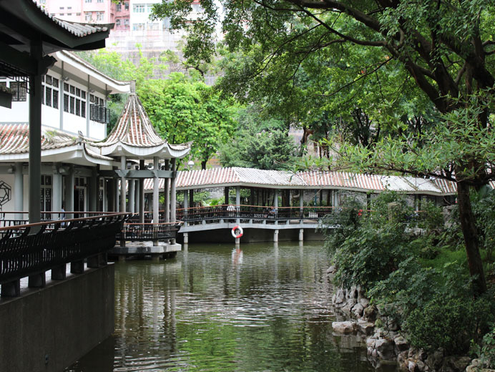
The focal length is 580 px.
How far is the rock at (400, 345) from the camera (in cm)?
965.6
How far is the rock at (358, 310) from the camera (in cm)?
1262.5
